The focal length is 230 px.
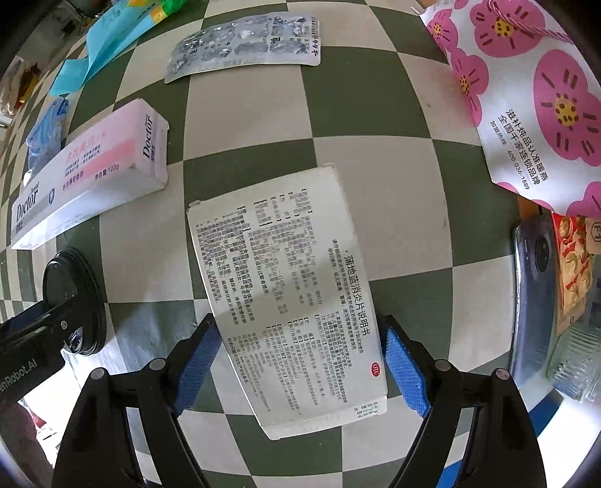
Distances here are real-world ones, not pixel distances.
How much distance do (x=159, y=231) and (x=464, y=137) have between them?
215 mm

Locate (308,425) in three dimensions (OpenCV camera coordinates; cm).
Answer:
(0.5, 9.4, 10.3)

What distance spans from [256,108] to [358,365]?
154mm

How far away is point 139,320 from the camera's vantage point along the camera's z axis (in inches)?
4.92

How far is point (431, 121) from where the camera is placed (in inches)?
4.62

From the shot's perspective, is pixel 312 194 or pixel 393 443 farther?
pixel 393 443

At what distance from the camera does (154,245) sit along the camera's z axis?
4.82 inches

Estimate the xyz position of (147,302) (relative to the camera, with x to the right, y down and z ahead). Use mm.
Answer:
(-98, 30, 124)

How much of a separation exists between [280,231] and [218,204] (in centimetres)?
3.3

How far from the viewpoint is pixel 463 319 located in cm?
12.5

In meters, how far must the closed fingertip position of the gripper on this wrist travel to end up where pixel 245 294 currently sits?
0.04

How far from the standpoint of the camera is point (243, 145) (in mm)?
119

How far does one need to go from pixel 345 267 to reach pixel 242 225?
5.1 cm

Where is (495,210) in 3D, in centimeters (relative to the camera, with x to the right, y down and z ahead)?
(14.3, -3.3, 12.1)

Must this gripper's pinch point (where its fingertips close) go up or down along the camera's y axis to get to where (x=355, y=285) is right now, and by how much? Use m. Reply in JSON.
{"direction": "up", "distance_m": 0.023}

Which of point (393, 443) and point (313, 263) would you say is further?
point (393, 443)

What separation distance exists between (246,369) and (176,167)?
0.399ft

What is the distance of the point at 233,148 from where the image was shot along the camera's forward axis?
0.388 feet

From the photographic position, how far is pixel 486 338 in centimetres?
12.6

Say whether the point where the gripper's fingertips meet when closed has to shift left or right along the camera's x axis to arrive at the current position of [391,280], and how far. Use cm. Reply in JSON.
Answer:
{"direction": "right", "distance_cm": 5.0}

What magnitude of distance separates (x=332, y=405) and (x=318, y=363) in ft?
0.09

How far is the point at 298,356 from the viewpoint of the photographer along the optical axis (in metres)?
0.10

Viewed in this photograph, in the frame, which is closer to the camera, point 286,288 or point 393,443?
point 286,288

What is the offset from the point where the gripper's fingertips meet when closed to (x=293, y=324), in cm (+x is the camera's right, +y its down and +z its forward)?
(-0.4, -0.5, -2.4)

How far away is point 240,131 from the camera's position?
4.63 inches
